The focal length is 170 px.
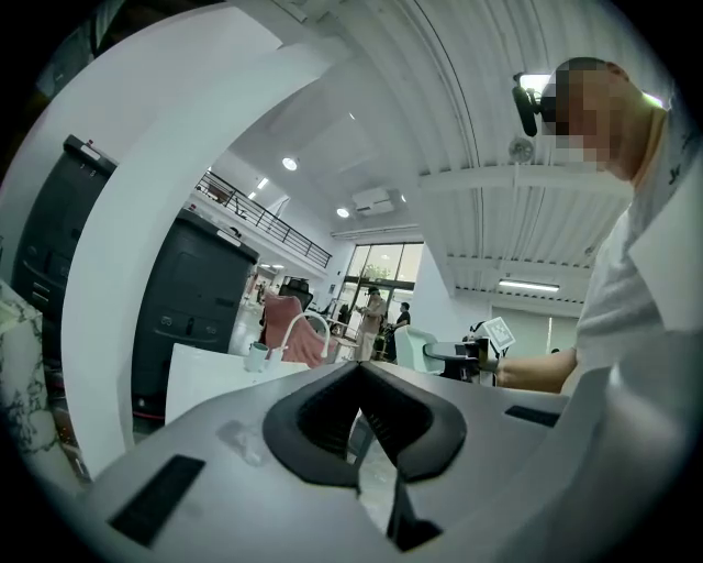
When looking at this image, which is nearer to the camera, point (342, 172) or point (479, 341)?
point (479, 341)

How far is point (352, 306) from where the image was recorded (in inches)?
252.86

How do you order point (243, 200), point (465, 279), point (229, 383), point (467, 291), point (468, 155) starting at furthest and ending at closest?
point (243, 200)
point (467, 291)
point (465, 279)
point (468, 155)
point (229, 383)

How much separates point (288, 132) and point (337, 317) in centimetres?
634.4

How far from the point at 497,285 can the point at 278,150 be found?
23.530 ft

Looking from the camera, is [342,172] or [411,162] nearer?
[411,162]

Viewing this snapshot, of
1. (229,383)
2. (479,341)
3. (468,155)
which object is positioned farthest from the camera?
(468,155)

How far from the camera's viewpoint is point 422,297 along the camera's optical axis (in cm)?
482.2

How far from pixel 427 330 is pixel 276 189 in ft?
23.271

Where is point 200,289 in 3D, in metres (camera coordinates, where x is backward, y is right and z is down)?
(-0.610, -0.712, 0.042)

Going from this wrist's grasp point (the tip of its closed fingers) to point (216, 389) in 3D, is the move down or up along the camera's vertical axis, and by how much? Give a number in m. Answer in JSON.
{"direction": "down", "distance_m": 0.301}

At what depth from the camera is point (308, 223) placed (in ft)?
21.664

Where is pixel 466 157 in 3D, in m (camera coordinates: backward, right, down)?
(-1.207, 1.087, -1.192)

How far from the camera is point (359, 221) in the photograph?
21.843 ft

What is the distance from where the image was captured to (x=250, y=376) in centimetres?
57.7

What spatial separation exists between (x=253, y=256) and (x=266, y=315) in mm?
701

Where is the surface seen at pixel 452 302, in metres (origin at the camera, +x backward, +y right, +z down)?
(-4.298, 2.778, 0.629)

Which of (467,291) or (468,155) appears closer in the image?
(468,155)

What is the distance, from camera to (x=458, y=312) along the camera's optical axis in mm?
4105

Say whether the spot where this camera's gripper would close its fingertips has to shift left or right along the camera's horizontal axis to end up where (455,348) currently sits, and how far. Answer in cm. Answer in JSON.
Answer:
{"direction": "right", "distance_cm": 18.2}

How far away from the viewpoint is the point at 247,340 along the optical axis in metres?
2.201

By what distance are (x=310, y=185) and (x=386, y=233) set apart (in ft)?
10.950

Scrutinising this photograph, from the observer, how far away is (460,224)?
2.104m

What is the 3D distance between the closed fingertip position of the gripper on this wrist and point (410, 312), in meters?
5.147

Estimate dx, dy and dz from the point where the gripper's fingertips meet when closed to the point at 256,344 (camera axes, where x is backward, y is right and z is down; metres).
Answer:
(-0.563, -0.455, 0.240)

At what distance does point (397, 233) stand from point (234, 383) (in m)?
6.195

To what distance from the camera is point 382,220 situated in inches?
237.29
